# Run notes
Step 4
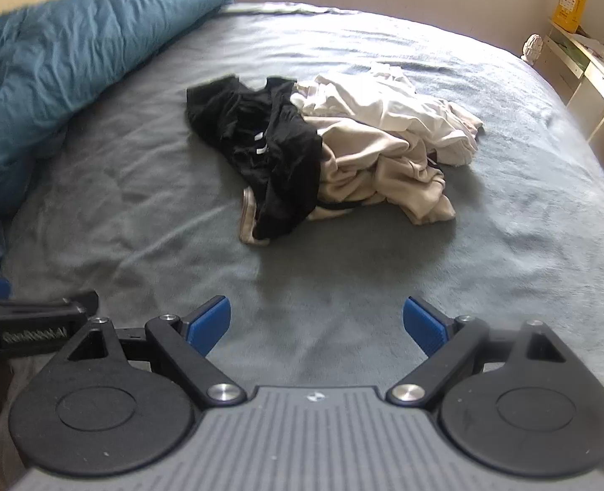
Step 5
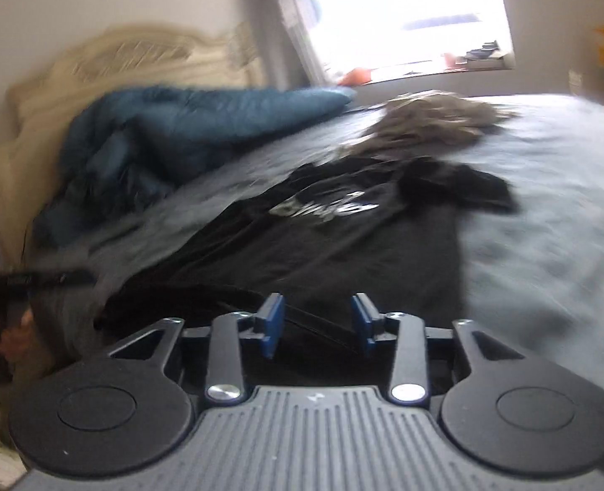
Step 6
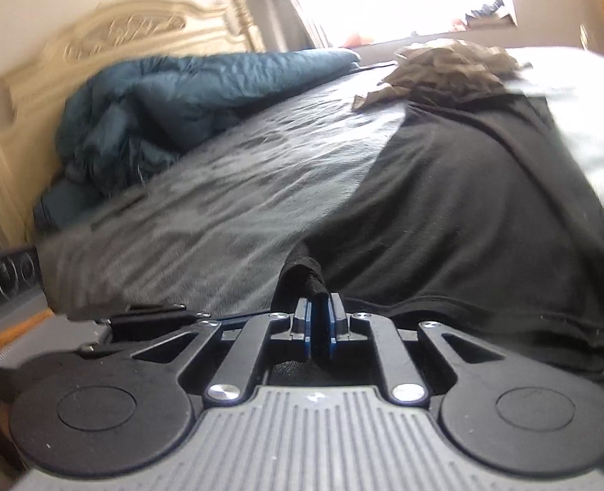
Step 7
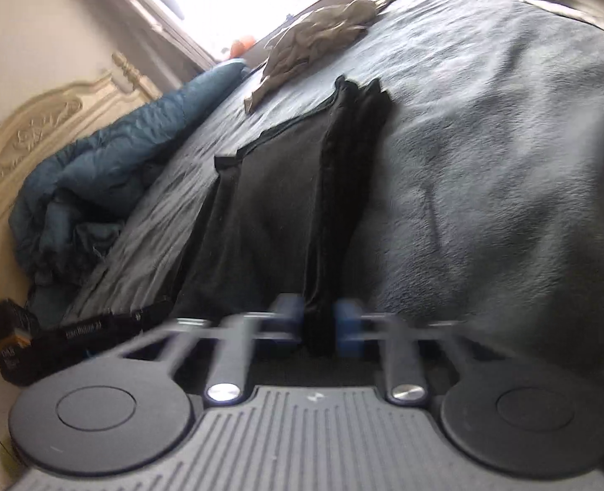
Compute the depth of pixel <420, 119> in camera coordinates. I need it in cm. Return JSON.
{"estimate_cm": 21.6}
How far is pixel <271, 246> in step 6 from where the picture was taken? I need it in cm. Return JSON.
{"estimate_cm": 28.4}
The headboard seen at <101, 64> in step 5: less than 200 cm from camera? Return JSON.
{"estimate": true}
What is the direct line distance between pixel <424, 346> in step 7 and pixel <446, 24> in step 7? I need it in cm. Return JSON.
{"estimate_cm": 45.5}
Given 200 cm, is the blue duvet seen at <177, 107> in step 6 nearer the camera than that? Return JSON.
{"estimate": true}
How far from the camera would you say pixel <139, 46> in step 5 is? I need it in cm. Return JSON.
{"estimate_cm": 118.4}
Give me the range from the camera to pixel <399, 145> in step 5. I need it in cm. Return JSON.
{"estimate_cm": 69.1}
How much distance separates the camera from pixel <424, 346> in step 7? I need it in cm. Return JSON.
{"estimate_cm": 7.6}
